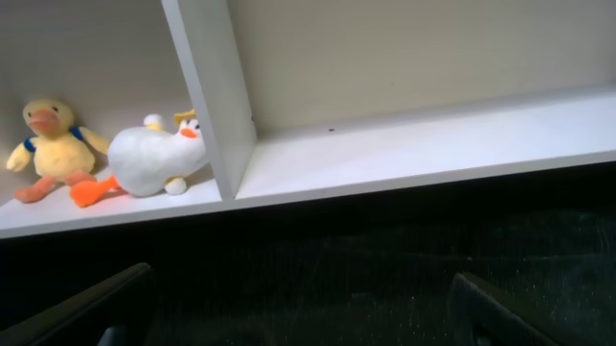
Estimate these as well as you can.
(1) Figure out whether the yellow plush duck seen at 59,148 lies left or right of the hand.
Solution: Left.
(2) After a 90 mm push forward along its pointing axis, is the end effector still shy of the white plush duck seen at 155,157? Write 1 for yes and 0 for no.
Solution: 1
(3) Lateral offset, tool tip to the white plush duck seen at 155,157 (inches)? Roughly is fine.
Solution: Left 6 in.
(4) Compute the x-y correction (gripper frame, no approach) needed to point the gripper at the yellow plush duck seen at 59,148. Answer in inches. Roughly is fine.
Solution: Left 13 in / down 3 in.
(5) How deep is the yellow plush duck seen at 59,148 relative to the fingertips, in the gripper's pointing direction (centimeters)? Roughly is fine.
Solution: 29 cm.
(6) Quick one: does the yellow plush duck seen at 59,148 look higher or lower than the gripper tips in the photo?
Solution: Higher.
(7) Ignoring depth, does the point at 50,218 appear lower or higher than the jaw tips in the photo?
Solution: Higher.
